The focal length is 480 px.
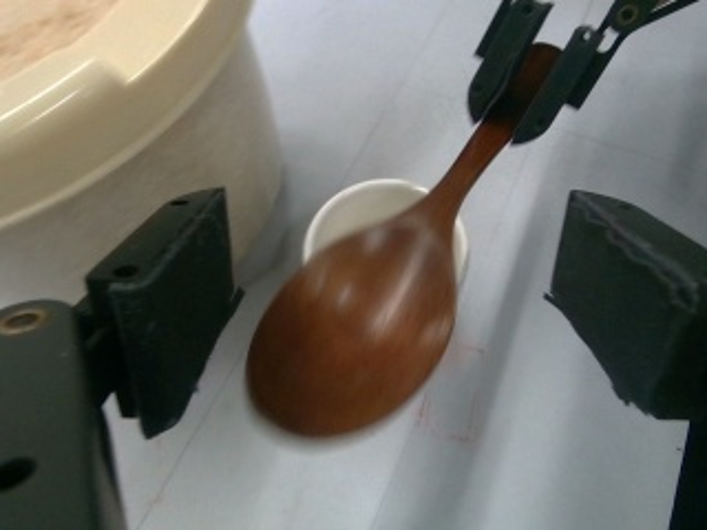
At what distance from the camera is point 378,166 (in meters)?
0.29

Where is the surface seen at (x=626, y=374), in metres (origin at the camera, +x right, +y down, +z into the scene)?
(0.049, 0.020, 0.085)

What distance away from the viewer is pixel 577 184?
267 mm

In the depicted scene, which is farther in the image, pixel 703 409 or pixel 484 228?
pixel 484 228

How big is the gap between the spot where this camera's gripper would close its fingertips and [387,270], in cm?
1.3

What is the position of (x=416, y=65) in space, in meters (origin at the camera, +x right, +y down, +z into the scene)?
(0.042, -0.134, 0.320)

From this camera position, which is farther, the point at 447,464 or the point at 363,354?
the point at 447,464

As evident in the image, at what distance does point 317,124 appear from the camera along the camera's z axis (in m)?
0.30

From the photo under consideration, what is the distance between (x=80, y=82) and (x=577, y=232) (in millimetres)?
125

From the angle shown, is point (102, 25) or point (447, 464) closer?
point (102, 25)

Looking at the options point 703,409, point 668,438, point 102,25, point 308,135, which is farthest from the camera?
point 308,135

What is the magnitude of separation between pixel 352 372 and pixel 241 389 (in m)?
0.14

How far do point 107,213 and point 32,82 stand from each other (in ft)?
0.16

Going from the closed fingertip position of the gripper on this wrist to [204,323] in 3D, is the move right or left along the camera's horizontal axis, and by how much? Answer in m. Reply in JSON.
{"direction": "left", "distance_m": 0.036}

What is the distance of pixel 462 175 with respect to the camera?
150 mm

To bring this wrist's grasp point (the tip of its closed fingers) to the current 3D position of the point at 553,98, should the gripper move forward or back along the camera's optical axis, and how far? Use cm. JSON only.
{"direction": "forward", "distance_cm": 4.6}

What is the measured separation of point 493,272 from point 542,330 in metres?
0.04

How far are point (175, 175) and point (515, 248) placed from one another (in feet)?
0.57

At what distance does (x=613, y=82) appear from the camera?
299 millimetres

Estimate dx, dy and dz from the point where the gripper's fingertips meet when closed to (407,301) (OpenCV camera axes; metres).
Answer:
(0.006, 0.013, 0.008)

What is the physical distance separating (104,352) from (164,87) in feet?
0.29

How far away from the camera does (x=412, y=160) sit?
286mm

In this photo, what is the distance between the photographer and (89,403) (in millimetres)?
61

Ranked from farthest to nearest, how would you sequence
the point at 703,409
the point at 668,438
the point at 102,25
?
the point at 668,438
the point at 102,25
the point at 703,409

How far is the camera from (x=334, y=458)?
22.0cm

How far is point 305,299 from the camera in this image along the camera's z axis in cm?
11.8

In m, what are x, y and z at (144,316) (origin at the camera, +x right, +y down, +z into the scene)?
(-0.033, 0.008, 0.076)
